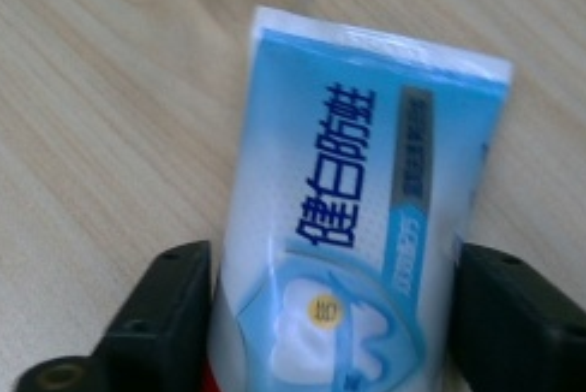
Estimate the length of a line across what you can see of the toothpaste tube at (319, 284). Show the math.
Actual span ≈ 3.8 cm
Opposite edges: (223, 269), (448, 306)
Span in pixels = √((448 - 223)² + (306 - 269)²) = 228 px
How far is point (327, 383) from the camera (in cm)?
7.6
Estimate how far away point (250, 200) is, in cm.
8.8
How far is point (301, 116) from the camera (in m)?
0.11
